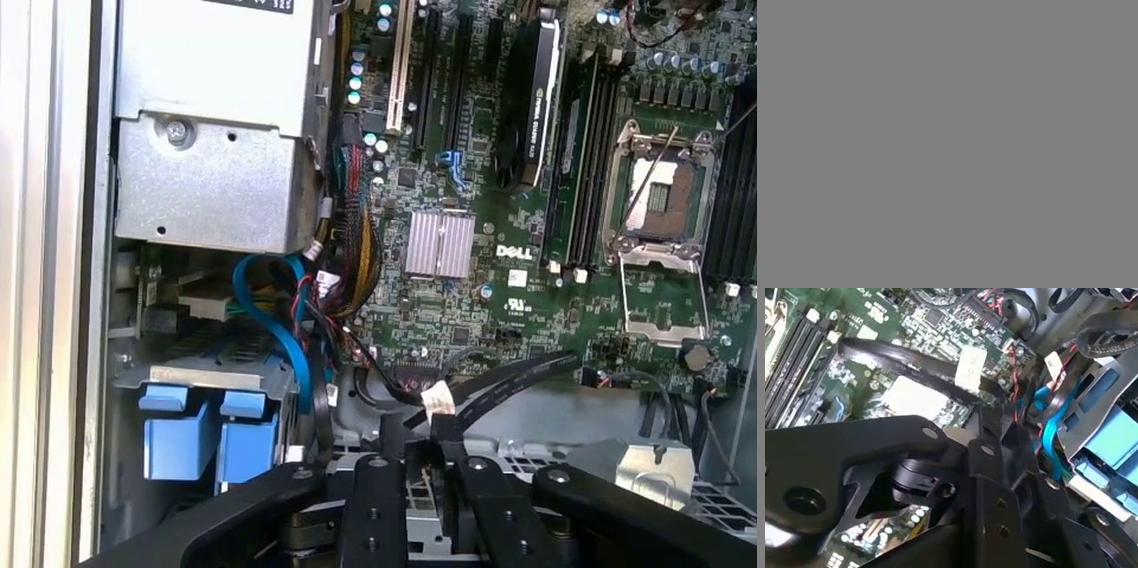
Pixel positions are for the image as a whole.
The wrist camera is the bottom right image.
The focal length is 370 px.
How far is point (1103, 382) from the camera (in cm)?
22.2
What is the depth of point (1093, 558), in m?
0.086
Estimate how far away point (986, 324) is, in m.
0.294
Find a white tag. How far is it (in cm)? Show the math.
Pixel: (969, 371)
Edge pixels: (957, 366), (981, 371)
Size in pixels = sqrt((981 - 957)**2 + (371 - 366)**2) = 25 px
True size ~ 1.3 cm
Distance = focal length * true size / size in pixels = 370 * 1.3 / 25 = 19.2 cm
